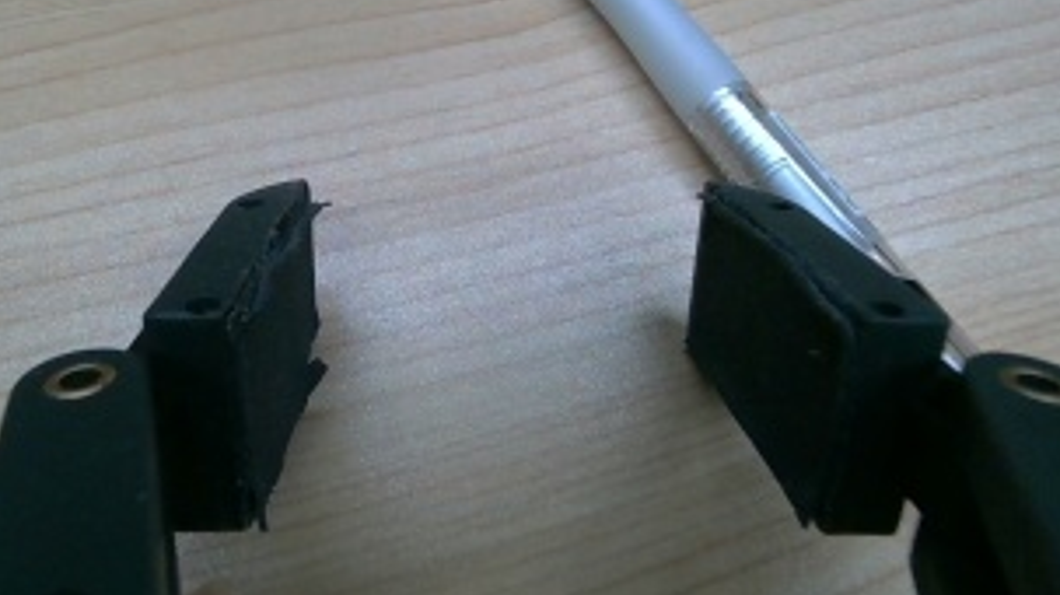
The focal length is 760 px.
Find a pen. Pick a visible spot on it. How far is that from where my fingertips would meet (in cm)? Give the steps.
Where the fingertips would meet: pixel (495, 247), depth ≈ 11.4 cm
Pen: pixel (666, 54), depth ≈ 12.7 cm
Forward = object depth - fingertip depth = 12.7 - 11.4 = 1.3 cm
Right of the fingertips ≈ 3.0 cm
Down from the fingertips ≈ -3.1 cm
Distance = √(forward² + right² + down²) = √(1.3² + 3.0² + (-3.1)²) = 4.5 cm
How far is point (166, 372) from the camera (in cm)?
6.7
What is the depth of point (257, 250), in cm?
7.6
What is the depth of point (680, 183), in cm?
12.1
